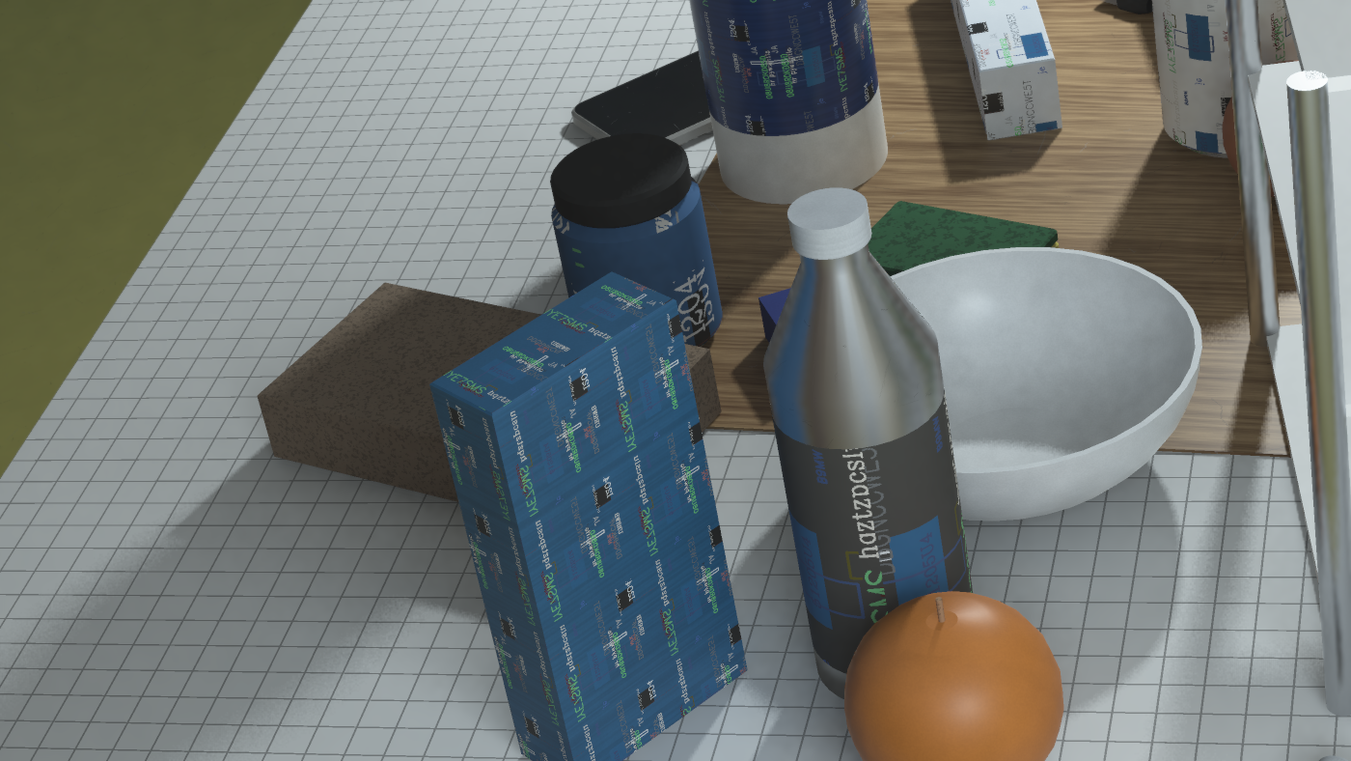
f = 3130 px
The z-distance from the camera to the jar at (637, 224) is 1.44 meters.
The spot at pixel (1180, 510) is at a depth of 1.33 meters.
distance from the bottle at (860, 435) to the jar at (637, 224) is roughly 0.29 meters
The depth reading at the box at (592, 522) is 1.20 meters.
